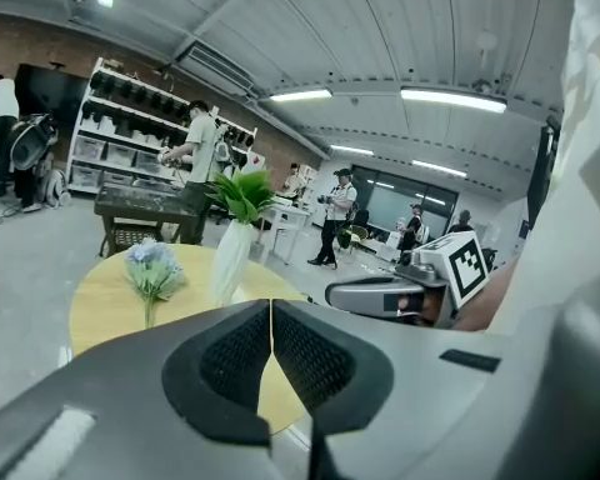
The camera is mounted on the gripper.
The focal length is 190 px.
The distance from the camera to the vase located at (230, 259) is 0.37 m.
From the lens, point (245, 96) is about 3.03 m away.
In this image, the depth of point (283, 86) is roughly 2.85 m.
